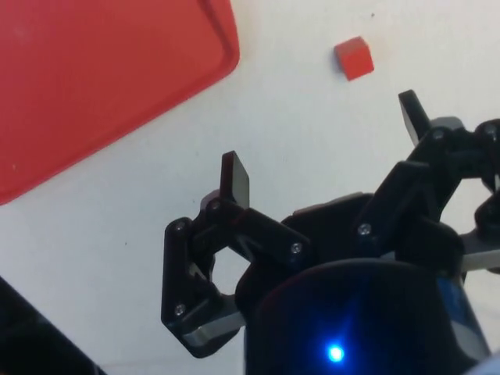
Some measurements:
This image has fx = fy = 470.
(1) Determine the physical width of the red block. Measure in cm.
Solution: The breadth of the red block is about 3.1 cm.
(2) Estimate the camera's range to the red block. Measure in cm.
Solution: From the lens, the red block is about 48.0 cm away.
